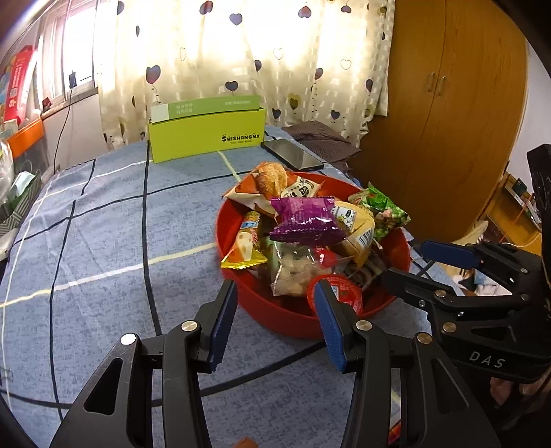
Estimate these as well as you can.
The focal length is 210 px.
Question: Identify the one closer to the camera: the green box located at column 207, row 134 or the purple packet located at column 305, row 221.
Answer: the purple packet

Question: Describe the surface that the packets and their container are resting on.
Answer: They are on a table covered with a blue cloth that has dark and pale stripes crossing it.

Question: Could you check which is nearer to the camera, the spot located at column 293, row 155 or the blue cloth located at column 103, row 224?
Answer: the blue cloth

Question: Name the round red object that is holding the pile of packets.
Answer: It is a red bowl or basin filled with packets.

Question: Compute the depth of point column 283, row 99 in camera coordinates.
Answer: around 29.8 inches

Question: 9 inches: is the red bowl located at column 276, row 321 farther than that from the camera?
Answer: nope

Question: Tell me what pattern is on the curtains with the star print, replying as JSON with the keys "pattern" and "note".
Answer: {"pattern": "hearts", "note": "The curtains are printed with hearts, not stars."}

